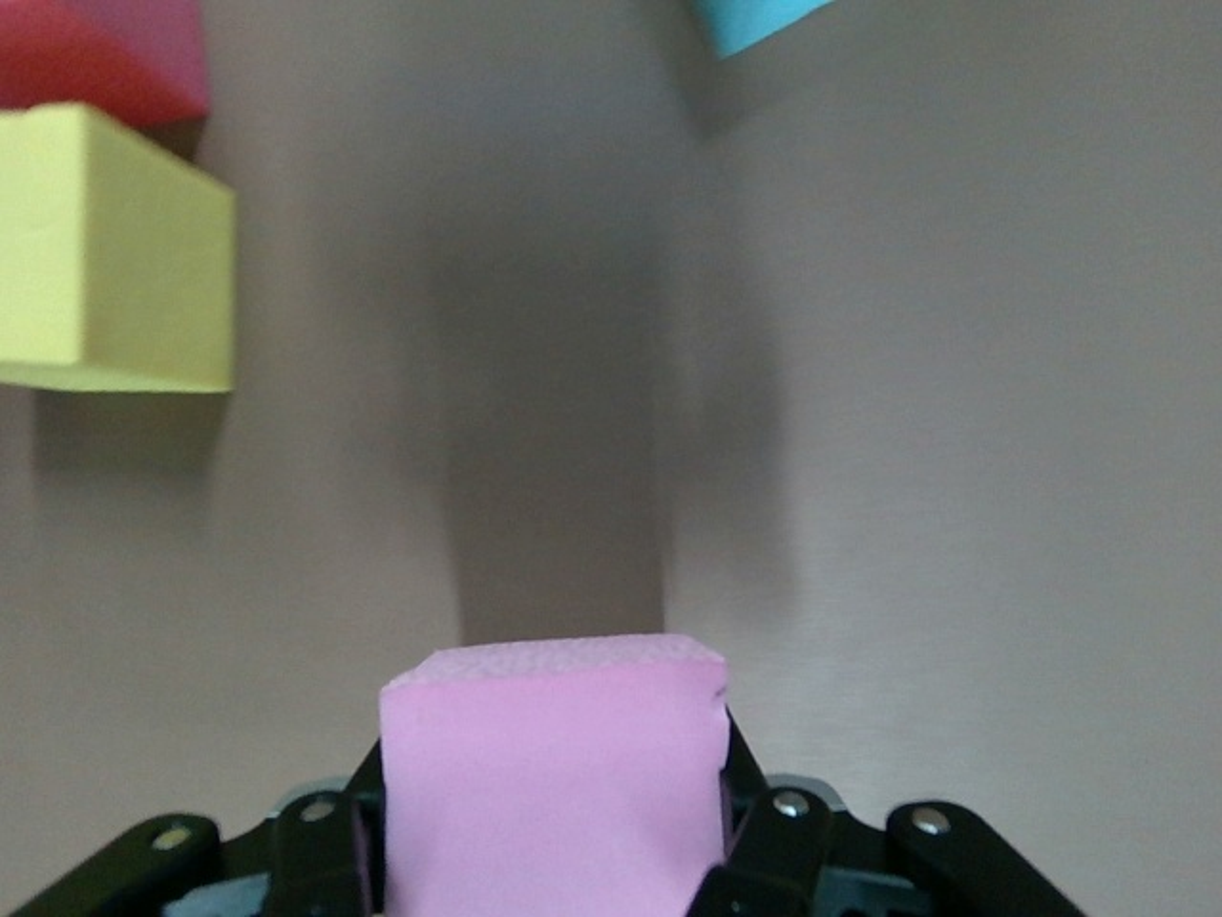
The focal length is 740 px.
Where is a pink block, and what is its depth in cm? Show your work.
Position in the image: (554, 765)
Edge pixels: (386, 775), (718, 775)
Size in the image = 718 - 386 = 332 px
True size ~ 5.3 cm
Distance from the camera = focal length * true size / size in the image = 740 * 5.3 / 332 = 11.8 cm
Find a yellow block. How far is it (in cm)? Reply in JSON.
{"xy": [117, 234], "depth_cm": 18.4}
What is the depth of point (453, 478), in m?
0.224
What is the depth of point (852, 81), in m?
0.212
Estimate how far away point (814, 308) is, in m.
0.213
